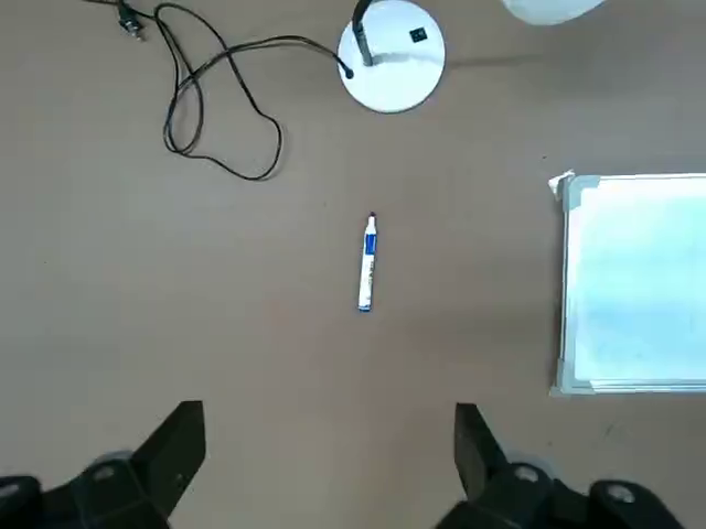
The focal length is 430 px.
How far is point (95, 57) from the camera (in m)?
0.586
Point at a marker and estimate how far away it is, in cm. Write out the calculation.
Position in the image: (371, 231)
Endpoints: (364, 311), (372, 212)
Apparent span = √((372 − 364)² + (311 − 212)²) = 99 px
True span ≈ 13.5 cm
Depth = focal length × true span / apparent span = 430 × 13.5 / 99 = 58.6 cm
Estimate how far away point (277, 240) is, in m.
0.597
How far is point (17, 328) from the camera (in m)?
0.626
